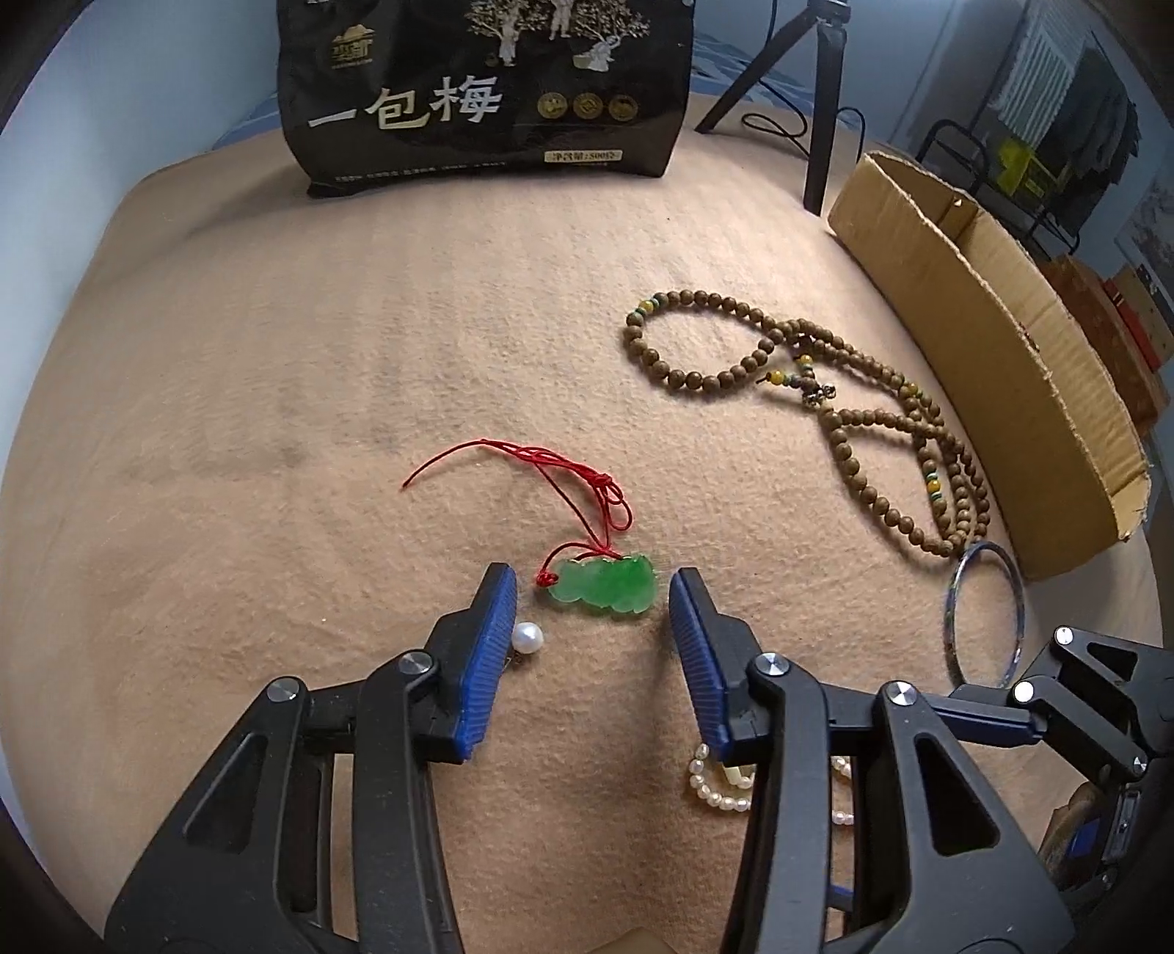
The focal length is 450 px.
Along its longest axis, the green jade pendant measures 2.9 centimeters.
The range from the camera to the green jade pendant is 12.6 centimeters.
